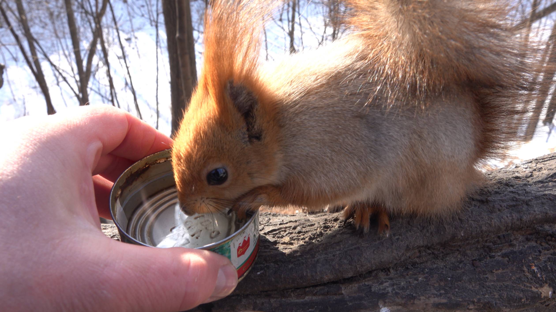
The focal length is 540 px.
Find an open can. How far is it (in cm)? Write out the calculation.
Pixel: (167, 219)
Endpoints: (113, 186), (256, 255)
Size in the image = √((256 - 113)² + (255 - 186)²) = 159 px
Actual size ≈ 7.8 cm
Distance = focal length · actual size / size in the image = 540 · 7.8 / 159 = 26.5 cm
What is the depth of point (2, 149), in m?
0.198
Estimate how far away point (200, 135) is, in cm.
24.0
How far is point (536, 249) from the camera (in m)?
0.263
